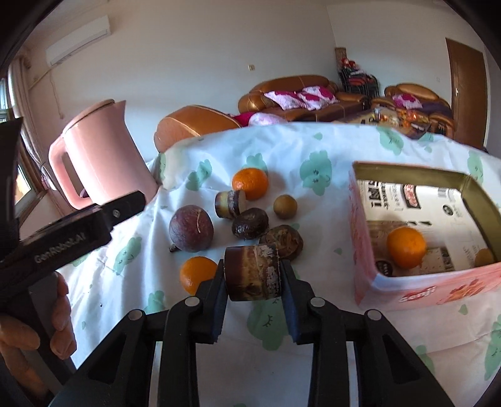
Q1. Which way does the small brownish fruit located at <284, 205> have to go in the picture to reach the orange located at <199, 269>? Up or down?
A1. Down.

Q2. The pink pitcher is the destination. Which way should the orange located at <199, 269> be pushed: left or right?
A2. Left.

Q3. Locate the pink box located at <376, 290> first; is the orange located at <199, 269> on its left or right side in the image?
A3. Left.

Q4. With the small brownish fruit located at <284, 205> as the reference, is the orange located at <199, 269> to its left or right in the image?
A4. Left.

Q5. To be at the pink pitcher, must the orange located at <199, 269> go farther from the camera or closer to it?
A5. Farther.

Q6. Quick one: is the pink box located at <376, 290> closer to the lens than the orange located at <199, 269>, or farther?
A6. Closer.

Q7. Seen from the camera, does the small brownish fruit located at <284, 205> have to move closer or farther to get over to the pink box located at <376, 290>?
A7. Closer.

